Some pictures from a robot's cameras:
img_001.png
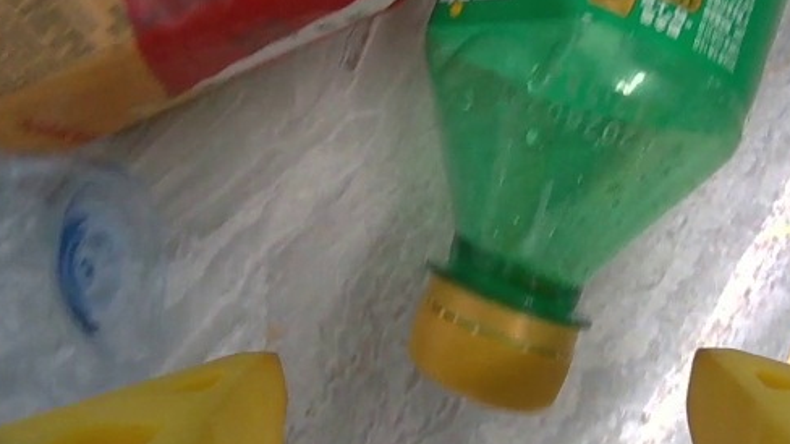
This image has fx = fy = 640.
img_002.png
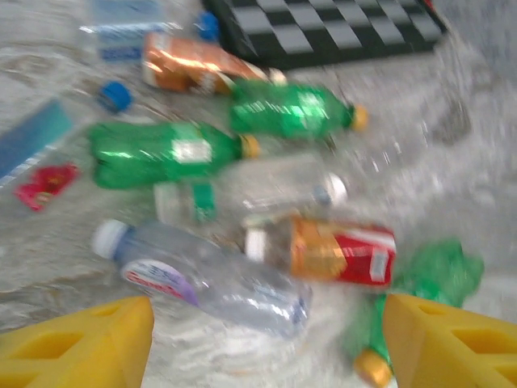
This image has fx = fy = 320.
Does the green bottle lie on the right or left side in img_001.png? Right
